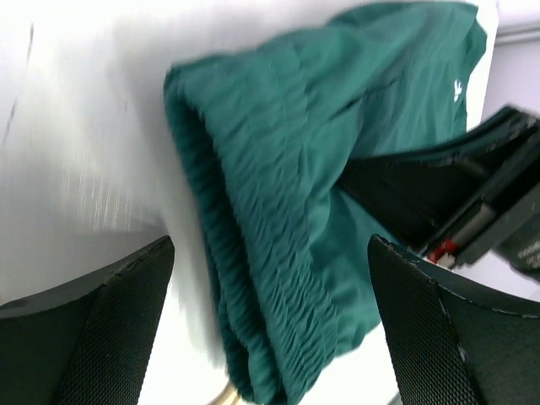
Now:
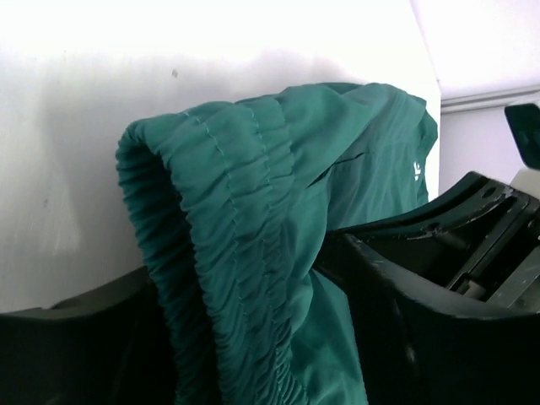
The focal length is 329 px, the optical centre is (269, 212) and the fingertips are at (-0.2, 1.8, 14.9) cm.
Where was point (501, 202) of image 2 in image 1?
[522, 132]
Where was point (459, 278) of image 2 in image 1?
[471, 203]
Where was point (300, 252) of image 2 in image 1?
[318, 177]
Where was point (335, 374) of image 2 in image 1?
[349, 275]
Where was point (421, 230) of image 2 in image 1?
[443, 158]
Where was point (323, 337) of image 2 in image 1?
[340, 249]
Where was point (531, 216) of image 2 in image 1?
out of view
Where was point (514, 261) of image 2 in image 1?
[527, 184]
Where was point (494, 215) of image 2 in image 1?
[514, 144]
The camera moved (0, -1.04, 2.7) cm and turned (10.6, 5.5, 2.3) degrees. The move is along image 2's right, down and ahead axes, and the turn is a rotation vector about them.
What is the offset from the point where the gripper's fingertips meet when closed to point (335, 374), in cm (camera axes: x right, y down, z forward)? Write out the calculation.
Same point in image 1: (349, 275)
Lens distortion: small
Without the rotation = (349, 275) rotated by (-10.6, -5.5, -2.3) degrees = (323, 336)
Disparity in y = 336 - 374 = -38 px
Pixels from centre = 336 - 212 = 124 px
Depth = (focal length * move down - pixels from centre * move ahead) / disparity = (329 * (-1.04) - 124 * 2.7) / (-38) = (-342.16 - 334.8) / (-38) = -676.96 / (-38) = 17.8 cm
Right of the camera = (x - centre x) * depth / focal length = (335 - 269) * 17.8 / 329 = 3.6 cm
Down from the camera = (y - centre y) * depth / focal length = (374 - 212) * 17.8 / 329 = 8.8 cm
Offset = (right, down, depth) - fingertips = (3.6, 8.8, 17.8) - (-0.2, 1.8, 14.9) = (3.8, 7.0, 2.9) cm
Between the fingers? no
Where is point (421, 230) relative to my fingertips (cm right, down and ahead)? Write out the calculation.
Same point in image 1: (443, 158)
Lens distortion: small
Without the rotation = (443, 158) rotated by (-10.6, -5.5, -2.3) degrees = (401, 214)
Disparity in x = 401 - 421 = -20 px
Pixels from centre = 401 - 269 = 132 px
Depth = (focal length * move right - pixels from centre * move ahead) / disparity = (329 * 0 - 132 * 2.7) / (-20) = (0 - 356.4) / (-20) = -356.4 / (-20) = 17.8 cm
Right of the camera = (x - centre x) * depth / focal length = (421 - 269) * 17.8 / 329 = 8.2 cm
Down from the camera = (y - centre y) * depth / focal length = (230 - 212) * 17.8 / 329 = 1.0 cm
Offset = (right, down, depth) - fingertips = (8.2, 1.0, 17.8) - (-0.2, 1.8, 14.9) = (8.4, -0.8, 2.9) cm
Between the fingers? no
